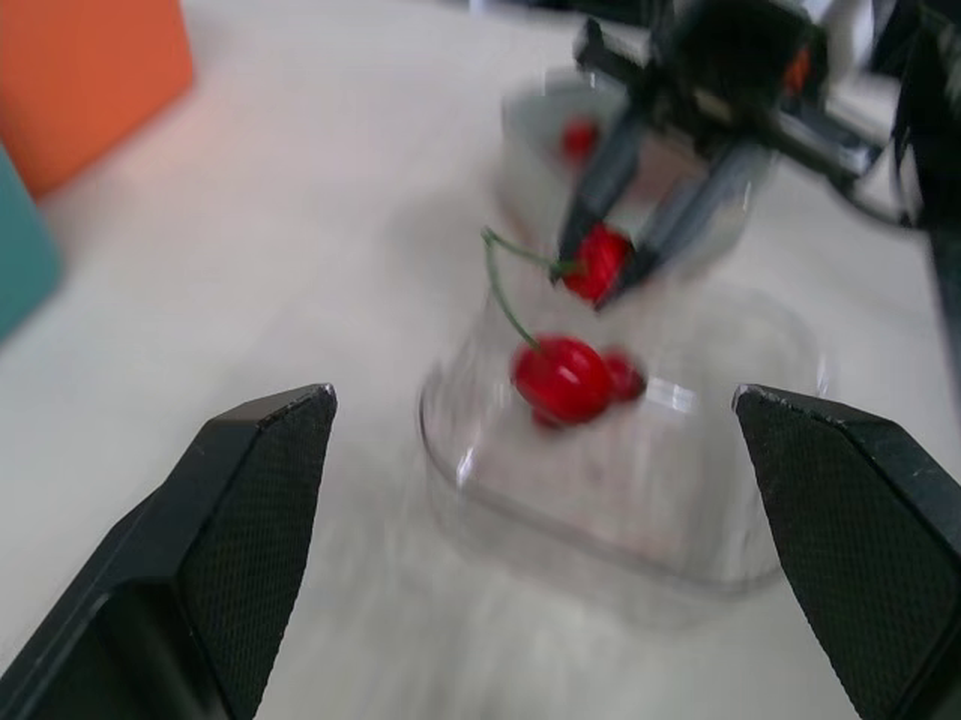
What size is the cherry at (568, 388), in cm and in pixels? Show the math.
Actual size ≈ 4.7 cm
Edge pixels: (538, 336), (587, 420)
Size in pixels = √((587 − 538)² + (420 − 336)²) = 97 px
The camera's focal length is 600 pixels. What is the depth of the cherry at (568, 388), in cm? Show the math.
Distance from the camera = focal length × actual size ÷ size in pixels = 600 × 4.7 ÷ 97 = 29.1 cm
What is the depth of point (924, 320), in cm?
36.9
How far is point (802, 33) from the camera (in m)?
0.169
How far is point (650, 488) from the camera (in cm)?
29.0
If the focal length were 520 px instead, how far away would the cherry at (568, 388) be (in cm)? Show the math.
Distance from the camera = focal length × actual size ÷ size in pixels = 520 × 4.7 ÷ 97 = 25.2 cm
